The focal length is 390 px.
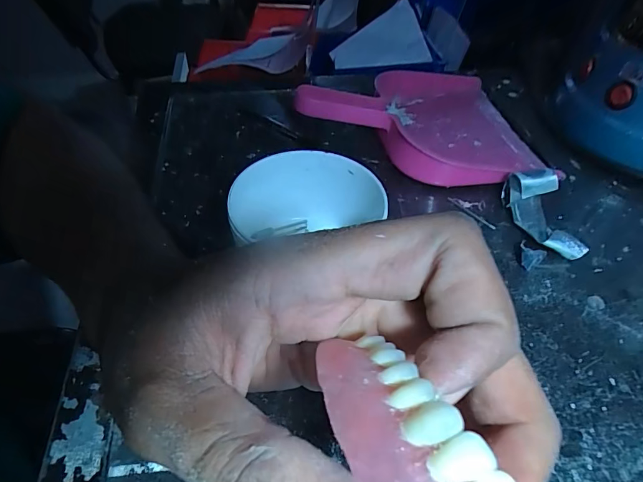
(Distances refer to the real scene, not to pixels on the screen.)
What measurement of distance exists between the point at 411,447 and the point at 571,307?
0.777 ft

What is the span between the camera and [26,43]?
1.307 meters

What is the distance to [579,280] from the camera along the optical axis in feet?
0.911

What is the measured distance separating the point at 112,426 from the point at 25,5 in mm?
1567

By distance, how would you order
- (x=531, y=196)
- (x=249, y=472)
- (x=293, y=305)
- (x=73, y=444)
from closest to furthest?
(x=249, y=472) < (x=293, y=305) < (x=73, y=444) < (x=531, y=196)

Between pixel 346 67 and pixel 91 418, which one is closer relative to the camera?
pixel 91 418

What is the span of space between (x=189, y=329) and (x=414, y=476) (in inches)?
2.48

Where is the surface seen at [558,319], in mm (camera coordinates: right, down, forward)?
(147, 50, 255)

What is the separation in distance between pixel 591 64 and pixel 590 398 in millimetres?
285

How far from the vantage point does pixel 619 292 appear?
10.74 inches

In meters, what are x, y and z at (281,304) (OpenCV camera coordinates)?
(-0.010, 0.016, 0.093)

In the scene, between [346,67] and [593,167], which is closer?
[593,167]

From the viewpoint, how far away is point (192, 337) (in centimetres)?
9.9

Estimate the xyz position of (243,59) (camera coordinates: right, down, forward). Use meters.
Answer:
(-0.096, -0.215, 0.479)

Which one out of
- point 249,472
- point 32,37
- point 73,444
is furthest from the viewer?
point 32,37

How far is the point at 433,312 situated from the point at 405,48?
49.3 centimetres

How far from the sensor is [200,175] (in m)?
0.333

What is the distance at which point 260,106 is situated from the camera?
40.7 cm

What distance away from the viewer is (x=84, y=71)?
132.6 cm

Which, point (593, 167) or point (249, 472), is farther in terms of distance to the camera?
point (593, 167)

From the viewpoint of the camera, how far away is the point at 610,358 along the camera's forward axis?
23.9 cm

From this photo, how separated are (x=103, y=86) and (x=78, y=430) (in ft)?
4.724

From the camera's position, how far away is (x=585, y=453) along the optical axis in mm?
201
